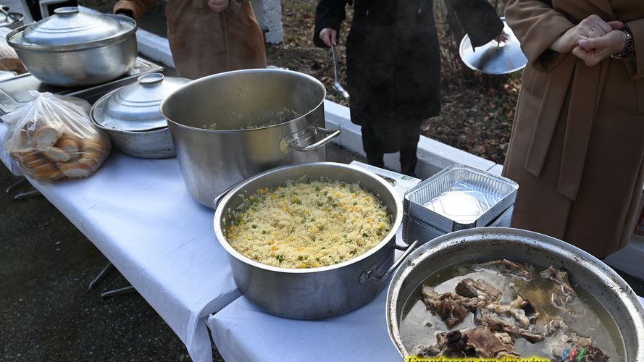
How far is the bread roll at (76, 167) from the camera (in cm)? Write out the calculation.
Edge pixels: (61, 172), (100, 164)
True span ≈ 21.3 cm
Span in pixels = √((100 - 61)² + (172 - 164)²) = 40 px
Focal length ≈ 450 px
Depth = focal length × true span / span in pixels = 450 × 21.3 / 40 = 239.6 cm
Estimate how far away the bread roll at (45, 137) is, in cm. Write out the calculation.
Edge pixels: (33, 135), (60, 135)
True span ≈ 14.2 cm
Span in pixels = 60 - 33 = 27 px
Depth = focal length × true span / span in pixels = 450 × 14.2 / 27 = 236.7 cm
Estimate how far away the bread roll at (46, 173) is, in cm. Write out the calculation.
Edge pixels: (26, 172), (62, 177)
True span ≈ 19.1 cm
Span in pixels = √((62 - 26)² + (177 - 172)²) = 36 px
Depth = focal length × true span / span in pixels = 450 × 19.1 / 36 = 238.8 cm
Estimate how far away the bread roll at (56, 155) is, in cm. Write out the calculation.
Edge pixels: (44, 151), (70, 159)
True span ≈ 14.1 cm
Span in pixels = √((70 - 44)² + (159 - 151)²) = 27 px
Depth = focal length × true span / span in pixels = 450 × 14.1 / 27 = 235.0 cm
